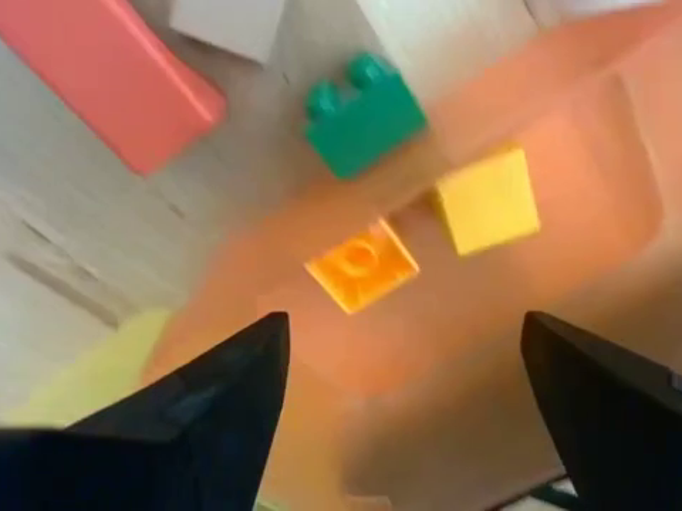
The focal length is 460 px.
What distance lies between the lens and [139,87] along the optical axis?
0.129 metres

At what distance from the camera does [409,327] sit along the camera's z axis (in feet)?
0.698

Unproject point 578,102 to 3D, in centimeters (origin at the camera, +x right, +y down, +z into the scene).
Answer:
(8.8, -5.7, 16.5)

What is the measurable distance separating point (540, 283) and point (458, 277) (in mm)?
40

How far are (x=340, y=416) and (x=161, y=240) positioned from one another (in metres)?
0.126

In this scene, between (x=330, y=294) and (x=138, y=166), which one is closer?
(x=138, y=166)

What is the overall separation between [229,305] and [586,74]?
167 mm

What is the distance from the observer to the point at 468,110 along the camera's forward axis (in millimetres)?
164

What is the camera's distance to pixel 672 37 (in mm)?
154

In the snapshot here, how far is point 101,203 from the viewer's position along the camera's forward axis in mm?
176

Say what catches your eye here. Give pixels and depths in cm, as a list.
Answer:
- orange bin (598, 226): 19.1 cm

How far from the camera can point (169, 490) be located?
0.056m

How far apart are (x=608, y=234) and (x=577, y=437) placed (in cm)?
13.6

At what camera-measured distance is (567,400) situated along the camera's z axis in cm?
8.7

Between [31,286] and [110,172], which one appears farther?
[31,286]

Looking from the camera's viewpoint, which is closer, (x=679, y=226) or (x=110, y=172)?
(x=110, y=172)

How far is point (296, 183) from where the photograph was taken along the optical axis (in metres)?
0.176

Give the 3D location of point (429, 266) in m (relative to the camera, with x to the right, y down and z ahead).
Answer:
(0.038, 0.005, 0.197)
